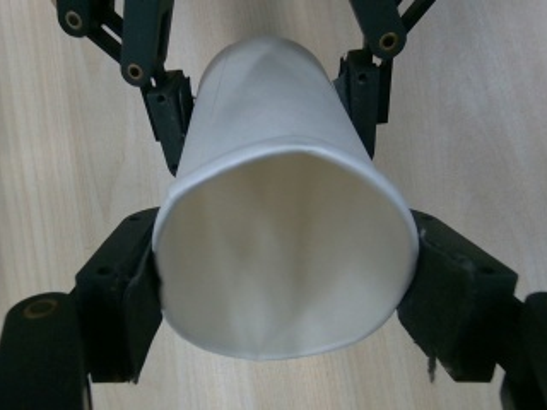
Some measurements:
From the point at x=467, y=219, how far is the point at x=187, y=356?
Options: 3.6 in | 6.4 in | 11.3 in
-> 6.4 in
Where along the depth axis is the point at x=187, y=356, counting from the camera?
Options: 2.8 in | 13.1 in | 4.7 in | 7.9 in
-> 7.9 in
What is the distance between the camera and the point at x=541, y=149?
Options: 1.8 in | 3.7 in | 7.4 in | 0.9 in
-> 7.4 in
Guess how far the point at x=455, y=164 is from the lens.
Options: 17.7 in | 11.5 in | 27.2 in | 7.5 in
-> 7.5 in
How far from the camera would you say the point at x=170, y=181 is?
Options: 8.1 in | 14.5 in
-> 8.1 in
